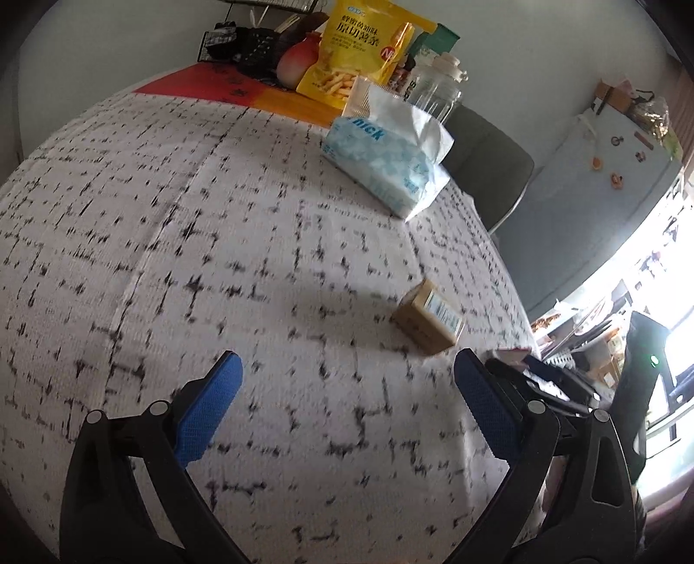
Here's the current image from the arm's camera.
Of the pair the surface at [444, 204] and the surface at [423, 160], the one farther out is the surface at [444, 204].
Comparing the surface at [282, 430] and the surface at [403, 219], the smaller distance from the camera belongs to the surface at [282, 430].
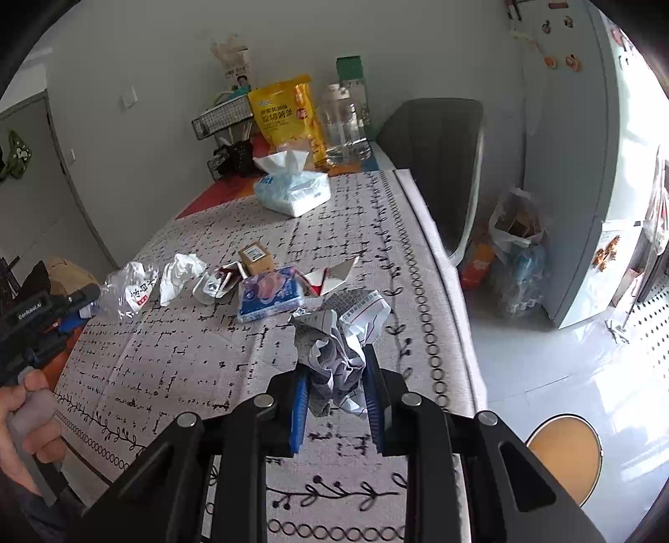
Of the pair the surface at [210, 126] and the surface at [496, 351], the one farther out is the surface at [496, 351].
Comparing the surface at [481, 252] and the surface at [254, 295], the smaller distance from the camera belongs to the surface at [254, 295].
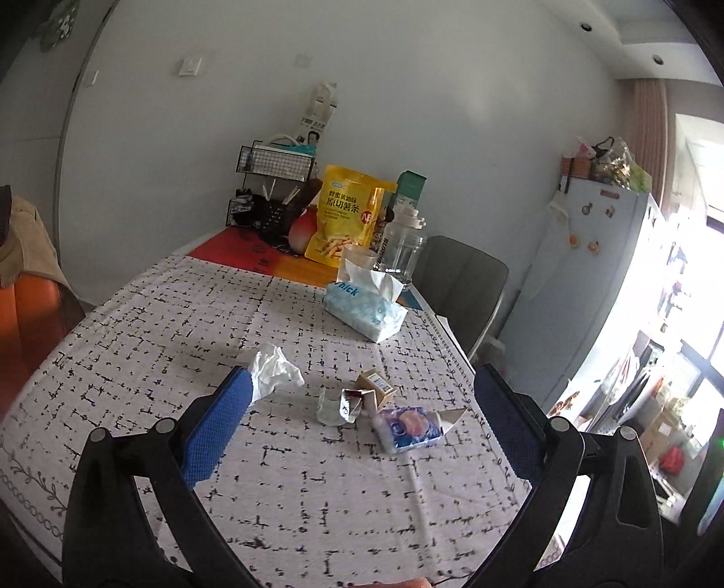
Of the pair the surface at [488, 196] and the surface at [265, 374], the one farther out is the surface at [488, 196].
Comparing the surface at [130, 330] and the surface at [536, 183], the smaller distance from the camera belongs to the surface at [130, 330].
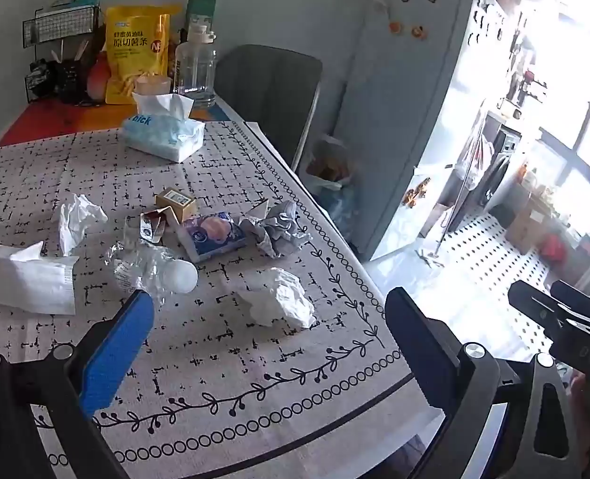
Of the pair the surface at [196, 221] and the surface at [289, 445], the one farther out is the surface at [196, 221].
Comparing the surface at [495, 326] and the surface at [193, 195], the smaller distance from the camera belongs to the surface at [193, 195].
